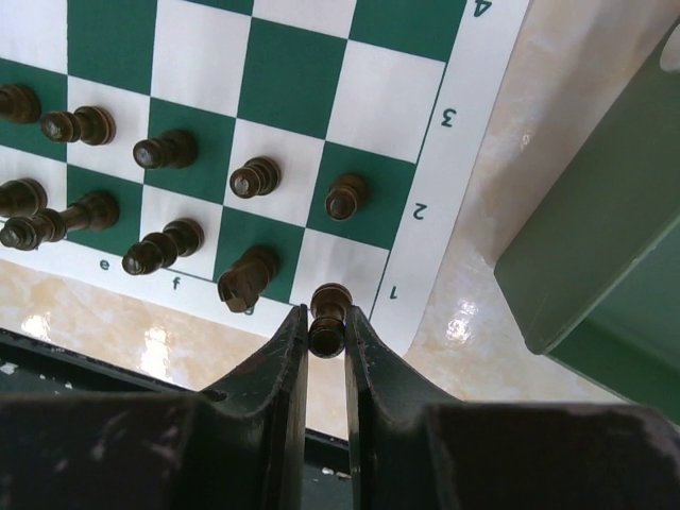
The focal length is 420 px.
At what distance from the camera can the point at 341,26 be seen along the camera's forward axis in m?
0.15

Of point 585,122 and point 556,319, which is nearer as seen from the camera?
point 556,319

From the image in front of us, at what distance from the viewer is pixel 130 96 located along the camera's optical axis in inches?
6.67

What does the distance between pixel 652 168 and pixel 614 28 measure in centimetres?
6.3

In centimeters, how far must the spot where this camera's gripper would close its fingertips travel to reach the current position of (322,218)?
4.5

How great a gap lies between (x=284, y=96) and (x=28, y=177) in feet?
0.42

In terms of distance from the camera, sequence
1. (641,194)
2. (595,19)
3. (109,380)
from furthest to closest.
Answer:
(109,380), (595,19), (641,194)

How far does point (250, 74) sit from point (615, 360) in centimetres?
16.9

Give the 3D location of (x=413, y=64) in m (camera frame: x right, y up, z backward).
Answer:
(0.027, 0.071, -0.151)

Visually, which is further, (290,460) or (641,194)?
(641,194)

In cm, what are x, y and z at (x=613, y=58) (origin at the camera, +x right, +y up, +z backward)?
(9.5, 6.9, -14.2)

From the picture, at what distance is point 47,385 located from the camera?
9.05 inches

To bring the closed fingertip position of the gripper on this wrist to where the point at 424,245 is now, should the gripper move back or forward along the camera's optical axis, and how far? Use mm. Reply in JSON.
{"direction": "forward", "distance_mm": 23}

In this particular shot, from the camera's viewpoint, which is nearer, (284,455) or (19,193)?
(284,455)

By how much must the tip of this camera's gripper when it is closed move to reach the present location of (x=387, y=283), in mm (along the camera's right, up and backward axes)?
(24, 9, -32)

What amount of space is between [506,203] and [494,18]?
66 millimetres

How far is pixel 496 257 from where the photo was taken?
0.563 feet

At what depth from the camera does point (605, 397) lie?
186 mm

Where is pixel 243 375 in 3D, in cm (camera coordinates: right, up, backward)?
(-2.0, -2.4, -8.5)

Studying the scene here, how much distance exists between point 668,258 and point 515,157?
0.236 ft

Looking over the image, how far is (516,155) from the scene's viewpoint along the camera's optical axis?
0.16m

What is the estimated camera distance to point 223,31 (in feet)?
0.51

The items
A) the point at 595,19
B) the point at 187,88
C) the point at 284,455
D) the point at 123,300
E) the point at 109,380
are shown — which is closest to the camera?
the point at 284,455

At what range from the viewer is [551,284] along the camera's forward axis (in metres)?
0.12

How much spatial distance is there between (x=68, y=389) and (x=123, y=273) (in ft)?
0.28

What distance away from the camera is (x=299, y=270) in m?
0.18

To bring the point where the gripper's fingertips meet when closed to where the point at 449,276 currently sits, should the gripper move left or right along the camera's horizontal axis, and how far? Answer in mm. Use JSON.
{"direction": "right", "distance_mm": 50}
